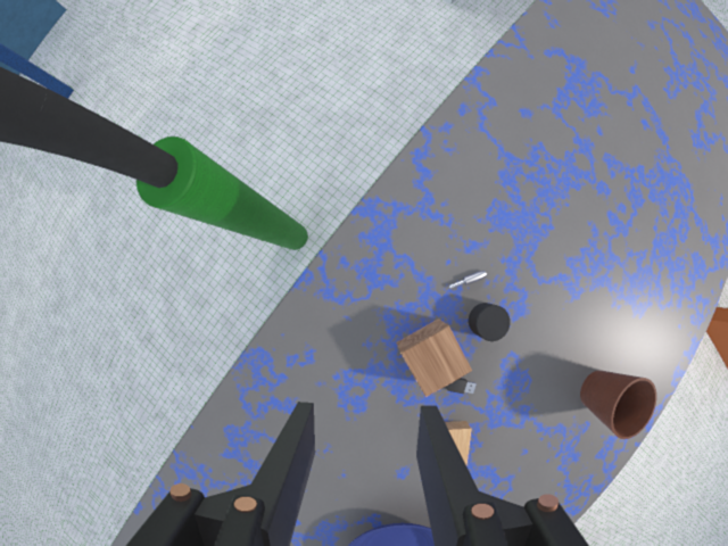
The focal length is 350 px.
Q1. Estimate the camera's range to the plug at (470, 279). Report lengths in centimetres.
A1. About 36.5 cm from the camera.

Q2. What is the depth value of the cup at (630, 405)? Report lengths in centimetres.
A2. About 32.4 cm.

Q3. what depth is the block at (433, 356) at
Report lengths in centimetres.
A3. I'd estimate 32.2 cm.

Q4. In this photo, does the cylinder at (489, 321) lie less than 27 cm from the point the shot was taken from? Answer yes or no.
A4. No.

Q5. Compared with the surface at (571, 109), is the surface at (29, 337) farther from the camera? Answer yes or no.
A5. Yes.

